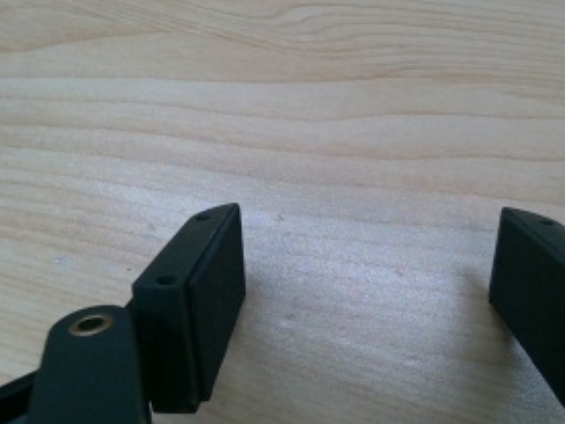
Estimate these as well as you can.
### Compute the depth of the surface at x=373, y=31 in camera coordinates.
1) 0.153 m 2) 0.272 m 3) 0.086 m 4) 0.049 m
1

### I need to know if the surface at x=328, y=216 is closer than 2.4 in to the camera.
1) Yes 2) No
2

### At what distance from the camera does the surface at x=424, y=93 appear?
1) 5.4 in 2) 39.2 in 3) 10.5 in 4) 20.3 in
1

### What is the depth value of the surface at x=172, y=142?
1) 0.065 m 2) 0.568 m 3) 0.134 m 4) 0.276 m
3

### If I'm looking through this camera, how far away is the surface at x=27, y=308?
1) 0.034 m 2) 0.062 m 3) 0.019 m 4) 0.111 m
4

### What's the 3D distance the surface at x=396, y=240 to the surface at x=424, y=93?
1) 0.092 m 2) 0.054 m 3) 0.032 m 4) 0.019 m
2

